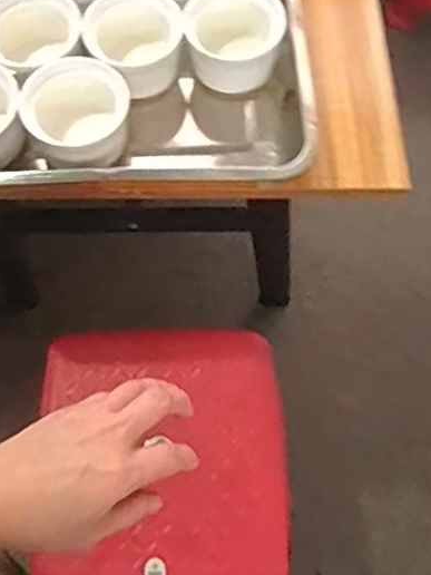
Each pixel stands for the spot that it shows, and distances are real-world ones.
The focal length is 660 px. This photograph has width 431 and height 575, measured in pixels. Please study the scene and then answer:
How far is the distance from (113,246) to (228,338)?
0.516m

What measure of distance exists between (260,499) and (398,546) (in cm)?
50.6

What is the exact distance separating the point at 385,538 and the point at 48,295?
732 millimetres

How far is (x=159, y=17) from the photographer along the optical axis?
2.039 ft

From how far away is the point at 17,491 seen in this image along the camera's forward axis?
39.6 centimetres

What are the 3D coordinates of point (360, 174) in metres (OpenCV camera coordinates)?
(0.142, -0.113, 0.650)

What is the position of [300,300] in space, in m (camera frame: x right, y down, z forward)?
(0.170, 0.017, 1.392)

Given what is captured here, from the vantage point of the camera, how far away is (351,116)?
0.666 meters

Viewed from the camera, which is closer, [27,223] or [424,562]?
[27,223]

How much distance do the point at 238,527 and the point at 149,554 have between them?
0.103 m

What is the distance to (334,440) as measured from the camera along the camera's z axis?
1.296 meters

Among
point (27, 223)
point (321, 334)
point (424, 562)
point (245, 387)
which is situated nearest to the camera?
point (245, 387)

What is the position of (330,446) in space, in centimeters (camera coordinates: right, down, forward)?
(20.4, 27.3, 129.7)

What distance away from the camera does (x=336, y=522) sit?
1242mm

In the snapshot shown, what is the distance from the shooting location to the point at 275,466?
2.782ft

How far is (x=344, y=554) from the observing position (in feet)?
4.027

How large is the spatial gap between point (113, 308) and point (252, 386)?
556 mm

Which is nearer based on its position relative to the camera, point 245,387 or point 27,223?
point 245,387

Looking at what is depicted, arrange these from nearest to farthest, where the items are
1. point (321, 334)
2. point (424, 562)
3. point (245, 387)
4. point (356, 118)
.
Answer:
point (356, 118), point (245, 387), point (424, 562), point (321, 334)

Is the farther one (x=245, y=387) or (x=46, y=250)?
(x=46, y=250)

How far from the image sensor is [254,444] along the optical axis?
840 mm

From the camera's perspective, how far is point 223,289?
136.7 centimetres

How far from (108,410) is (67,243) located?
91.3 centimetres
